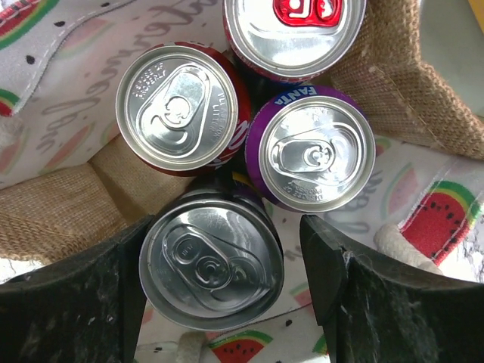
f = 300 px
Operator: How close are the fingertips to the dark can at x=212, y=266, distance-wise (centimeters)? No need to be exact. Tell me briefly.
Robot: Around 4 centimeters to the dark can at x=212, y=266.
